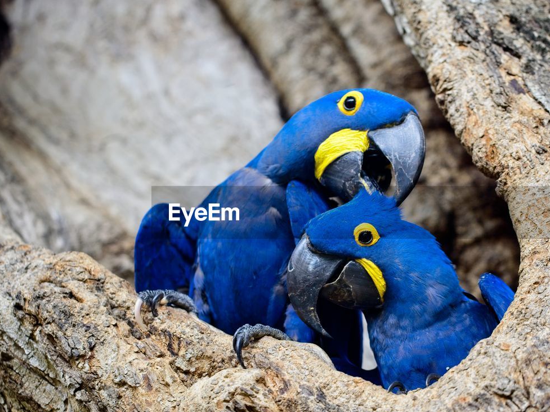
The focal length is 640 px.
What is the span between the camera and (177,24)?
434cm

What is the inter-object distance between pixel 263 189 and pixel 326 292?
664 millimetres

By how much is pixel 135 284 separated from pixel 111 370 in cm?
99

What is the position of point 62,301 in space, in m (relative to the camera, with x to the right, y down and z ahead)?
(-0.73, 0.33, 2.17)

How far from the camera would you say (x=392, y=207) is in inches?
96.5

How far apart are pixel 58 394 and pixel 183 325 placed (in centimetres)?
48

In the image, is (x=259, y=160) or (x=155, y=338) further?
(x=259, y=160)

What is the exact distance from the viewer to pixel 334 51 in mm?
4067

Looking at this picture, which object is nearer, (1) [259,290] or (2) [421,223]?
(1) [259,290]

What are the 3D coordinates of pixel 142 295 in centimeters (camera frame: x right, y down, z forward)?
(-48, 32, 226)

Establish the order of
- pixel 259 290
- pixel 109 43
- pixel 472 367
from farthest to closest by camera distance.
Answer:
pixel 109 43
pixel 259 290
pixel 472 367

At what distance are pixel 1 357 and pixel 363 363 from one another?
6.80ft

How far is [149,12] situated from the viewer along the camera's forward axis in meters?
4.37

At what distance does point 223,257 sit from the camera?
9.17ft

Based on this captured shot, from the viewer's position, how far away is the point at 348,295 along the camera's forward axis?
2.34 meters

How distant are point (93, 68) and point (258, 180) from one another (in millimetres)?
2023

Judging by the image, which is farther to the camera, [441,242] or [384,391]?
[441,242]

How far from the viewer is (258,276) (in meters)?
2.75

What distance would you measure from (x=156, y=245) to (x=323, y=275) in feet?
3.36

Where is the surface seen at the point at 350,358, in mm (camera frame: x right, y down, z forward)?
(350, 712, 2956)

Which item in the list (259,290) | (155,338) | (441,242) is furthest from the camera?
(441,242)

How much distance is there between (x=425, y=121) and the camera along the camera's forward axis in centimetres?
368

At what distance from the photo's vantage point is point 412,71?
3728 millimetres
